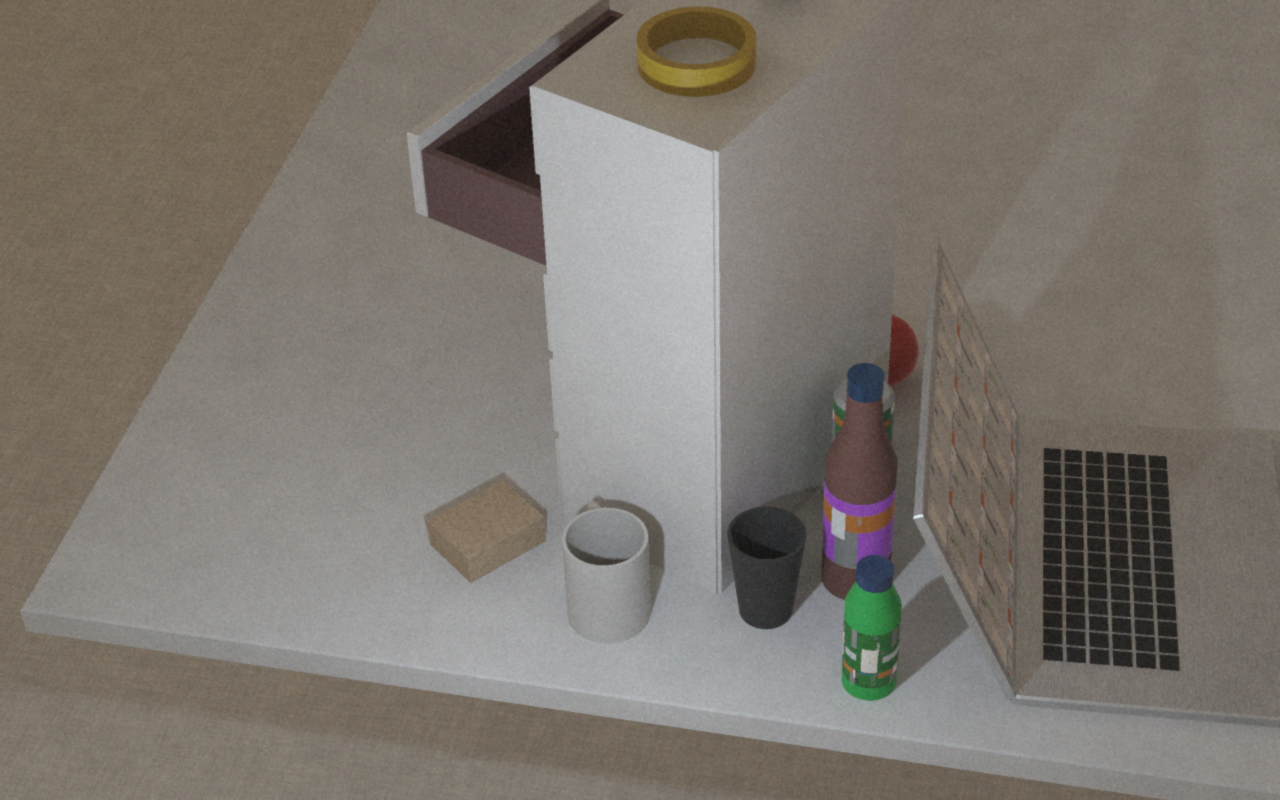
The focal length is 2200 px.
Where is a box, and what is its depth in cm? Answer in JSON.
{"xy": [487, 531], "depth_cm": 193.2}
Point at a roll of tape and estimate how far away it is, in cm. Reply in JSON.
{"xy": [696, 74], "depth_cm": 165.1}
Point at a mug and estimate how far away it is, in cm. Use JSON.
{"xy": [608, 589], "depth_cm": 182.7}
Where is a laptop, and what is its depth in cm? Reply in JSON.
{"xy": [1097, 543], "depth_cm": 192.5}
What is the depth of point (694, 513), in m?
1.863
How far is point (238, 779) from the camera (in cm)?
256.6
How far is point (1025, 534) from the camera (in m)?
1.937
